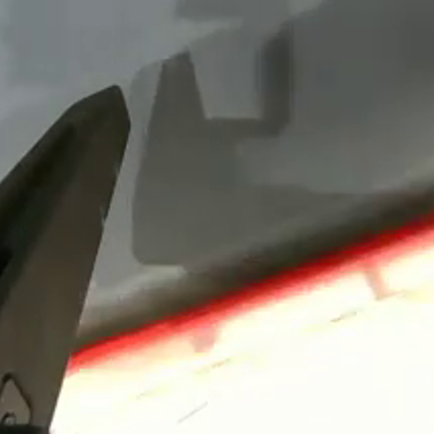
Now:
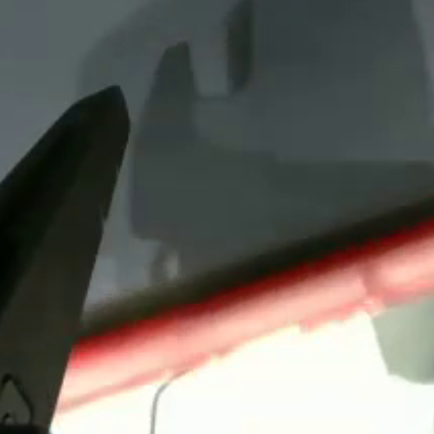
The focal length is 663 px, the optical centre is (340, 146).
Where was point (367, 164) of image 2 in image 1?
[254, 191]
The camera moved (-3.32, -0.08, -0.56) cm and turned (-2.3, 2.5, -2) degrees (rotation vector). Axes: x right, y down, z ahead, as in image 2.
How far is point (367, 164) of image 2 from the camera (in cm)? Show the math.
Match in image 1: (254, 191)
Lens distortion: small
Without the rotation = (254, 191) rotated by (2.3, -2.5, 2) degrees = (224, 161)
Disparity in x = 224 - 367 = -143 px
Pixels from centre = 224 - 340 = -116 px
Depth = (focal length * move right - pixels from centre * move ahead) / disparity = (663 * (-3.32) - (-116) * (-0.56)) / (-143) = (-2201.16 - 64.96) / (-143) = -2266.12 / (-143) = 15.8 cm
